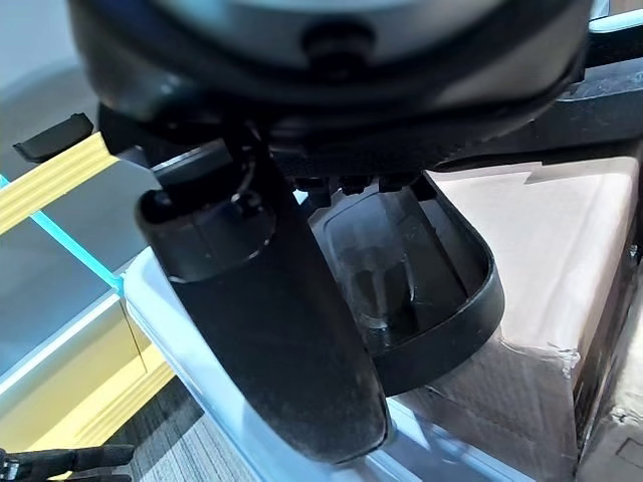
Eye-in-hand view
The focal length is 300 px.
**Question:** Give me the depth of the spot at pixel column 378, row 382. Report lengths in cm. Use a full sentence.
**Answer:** The camera sees the spot at pixel column 378, row 382 at a depth of 9.1 centimeters.

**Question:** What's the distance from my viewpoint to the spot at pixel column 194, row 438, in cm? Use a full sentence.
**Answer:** The spot at pixel column 194, row 438 is at a depth of 70.3 centimeters.

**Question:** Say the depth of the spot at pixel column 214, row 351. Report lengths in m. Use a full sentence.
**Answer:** Measured from the camera, the spot at pixel column 214, row 351 is 0.073 meters away.

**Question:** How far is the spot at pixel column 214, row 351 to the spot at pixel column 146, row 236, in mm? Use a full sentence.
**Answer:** The spot at pixel column 214, row 351 and the spot at pixel column 146, row 236 are 31 millimeters apart.

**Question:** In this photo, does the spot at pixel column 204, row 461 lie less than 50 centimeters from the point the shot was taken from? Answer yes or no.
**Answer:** no

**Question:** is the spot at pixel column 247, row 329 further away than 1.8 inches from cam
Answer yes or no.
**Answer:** yes

